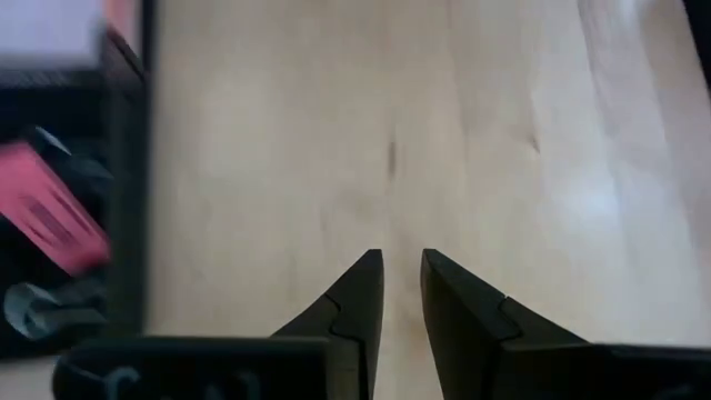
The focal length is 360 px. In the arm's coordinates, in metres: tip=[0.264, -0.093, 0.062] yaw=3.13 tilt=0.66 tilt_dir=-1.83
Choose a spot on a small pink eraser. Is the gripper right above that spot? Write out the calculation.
Small pink eraser: at (40, 207)
Going straight down, the gripper lands at: (353, 282)
Error right in the image ≈ -0.121 m
Error up in the image ≈ 0.023 m
Image right, in the arm's axes = (cos(yaw), sin(yaw)) = (cos(3.13), sin(3.13)) = (-1.000, 0.012)
Image up, in the arm's axes = (-sin(yaw), cos(yaw)) = (-0.012, -1.000)
Move = error right × image right + error up × image up = -0.121 × (-1.000, 0.012) + 0.023 × (-0.012, -1.000) = (0.121, -0.024) m
Target = tip + move = (0.264, -0.093) + (0.121, -0.024) = (0.385, -0.117) m
Distance to move = √(0.121² + (-0.024)²) = 0.123 m
Lined up (within 0.02 m)? 0.123 ≥ 0.02, so no
